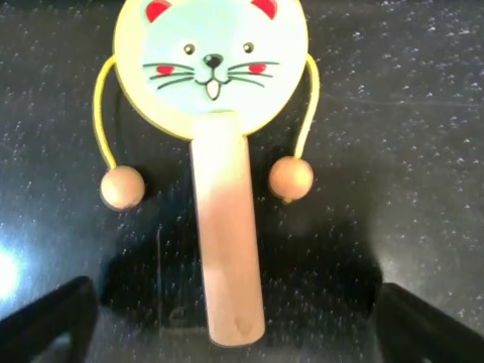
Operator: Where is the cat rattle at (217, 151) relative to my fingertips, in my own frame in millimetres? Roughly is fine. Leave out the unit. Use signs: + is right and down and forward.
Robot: [-5, -43, +2]
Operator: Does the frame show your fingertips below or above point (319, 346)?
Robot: above
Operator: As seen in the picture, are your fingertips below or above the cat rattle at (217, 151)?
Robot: below
